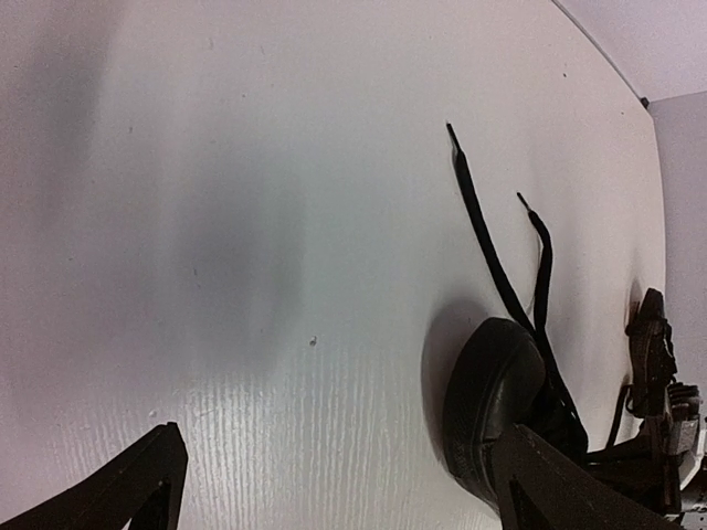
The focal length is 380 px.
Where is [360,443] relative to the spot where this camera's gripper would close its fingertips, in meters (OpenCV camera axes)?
(0.009, 0.047, 0.091)

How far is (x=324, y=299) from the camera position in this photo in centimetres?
17.5

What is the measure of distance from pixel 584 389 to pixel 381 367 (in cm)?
29.3

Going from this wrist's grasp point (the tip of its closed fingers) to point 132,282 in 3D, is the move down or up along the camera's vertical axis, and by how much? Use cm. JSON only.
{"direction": "up", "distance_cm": 4.2}

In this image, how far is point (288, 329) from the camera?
0.166 metres

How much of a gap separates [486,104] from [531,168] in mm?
68

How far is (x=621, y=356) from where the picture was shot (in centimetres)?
40.2

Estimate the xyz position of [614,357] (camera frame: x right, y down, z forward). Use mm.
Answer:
(346, 127, 385)

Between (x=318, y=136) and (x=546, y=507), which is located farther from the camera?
(x=318, y=136)

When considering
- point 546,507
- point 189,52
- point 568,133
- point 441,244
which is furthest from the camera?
point 568,133

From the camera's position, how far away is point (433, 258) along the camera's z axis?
0.211 meters

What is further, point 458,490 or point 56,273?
point 458,490

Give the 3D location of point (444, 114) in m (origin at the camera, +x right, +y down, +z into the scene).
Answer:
(0.063, -0.091, 0.220)

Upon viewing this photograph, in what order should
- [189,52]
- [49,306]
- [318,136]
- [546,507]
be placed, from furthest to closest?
[318,136] > [189,52] > [49,306] > [546,507]

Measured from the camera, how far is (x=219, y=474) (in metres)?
0.146

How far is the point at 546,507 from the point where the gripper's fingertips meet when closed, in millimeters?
55

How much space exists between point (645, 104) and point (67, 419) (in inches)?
39.38

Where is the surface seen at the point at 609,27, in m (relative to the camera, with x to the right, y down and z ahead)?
(0.409, -0.357, 0.403)

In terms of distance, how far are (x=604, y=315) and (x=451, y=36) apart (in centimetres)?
34.0

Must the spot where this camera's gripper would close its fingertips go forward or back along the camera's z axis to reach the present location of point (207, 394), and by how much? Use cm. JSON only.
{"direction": "forward", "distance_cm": 5.2}

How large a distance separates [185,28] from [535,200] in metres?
0.268

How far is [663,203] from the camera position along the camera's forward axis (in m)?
0.574

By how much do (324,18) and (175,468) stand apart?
21.3 centimetres

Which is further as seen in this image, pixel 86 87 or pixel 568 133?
pixel 568 133

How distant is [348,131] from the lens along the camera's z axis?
0.601ft

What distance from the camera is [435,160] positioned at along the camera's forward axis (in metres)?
0.214

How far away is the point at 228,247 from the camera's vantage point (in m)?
0.152
